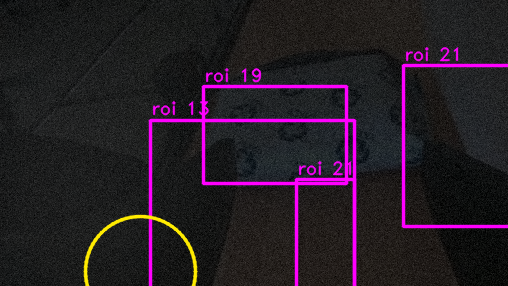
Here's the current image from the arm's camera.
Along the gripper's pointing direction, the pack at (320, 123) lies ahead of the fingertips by 17.4 cm.
